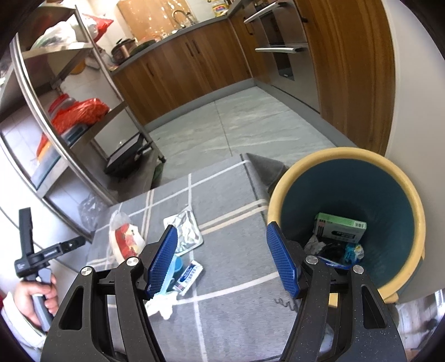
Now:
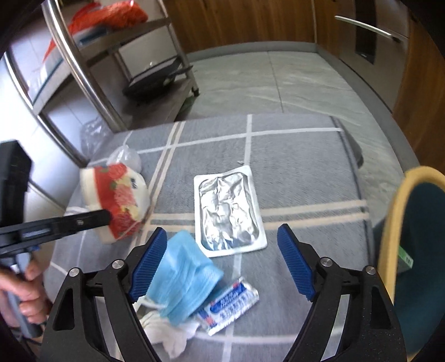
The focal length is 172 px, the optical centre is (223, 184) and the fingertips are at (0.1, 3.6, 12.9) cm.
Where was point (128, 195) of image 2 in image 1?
[131, 239]
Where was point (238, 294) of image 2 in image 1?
[191, 269]
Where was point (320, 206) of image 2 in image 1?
[230, 213]
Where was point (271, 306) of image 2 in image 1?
[212, 273]
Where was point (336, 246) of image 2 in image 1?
[243, 231]
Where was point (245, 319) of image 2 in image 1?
[200, 284]
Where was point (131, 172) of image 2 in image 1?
[131, 226]
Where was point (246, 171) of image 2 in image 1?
[188, 208]
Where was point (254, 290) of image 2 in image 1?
[199, 265]
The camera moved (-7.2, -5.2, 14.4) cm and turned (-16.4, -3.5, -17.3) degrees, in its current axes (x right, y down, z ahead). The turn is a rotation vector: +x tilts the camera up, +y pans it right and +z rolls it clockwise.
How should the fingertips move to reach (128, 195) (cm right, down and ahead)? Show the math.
In image 1: (131, 239)
Lens distortion: too large to triangulate
Estimated depth ~ 17.6 cm
Right of the camera ~ -10.9 cm
Down from the camera ~ 1.3 cm
From the fingertips = (right, down, depth) - fingertips = (-10.9, 1.3, 17.6) - (0.1, 3.6, 12.9) = (-11.0, -2.3, 4.7) cm
If I closed now, would that point be between the fingertips? no
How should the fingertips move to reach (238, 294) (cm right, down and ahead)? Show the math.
In image 1: (191, 269)
Lens distortion: large, but it has little effect on this depth
With the camera's turn undone = (191, 269) rotated by (16.4, 3.5, 17.3) degrees = (189, 204)
Disparity in y = 204 - 294 = -90 px
Pixels from centre = 204 - 184 = 20 px
Depth = (focal length * move down - pixels from centre * move ahead) / disparity = (172 * (-5.2) - 20 * 14.4) / (-90) = (-894.4 - 288) / (-90) = -1182.4 / (-90) = 13.1 cm
Right of the camera ~ 1.4 cm
Down from the camera ~ 10.0 cm
From the fingertips = (right, down, depth) - fingertips = (1.4, 10.0, 13.1) - (0.1, 3.6, 12.9) = (1.3, 6.4, 0.2) cm
If I closed now, would that point be between the fingertips? no
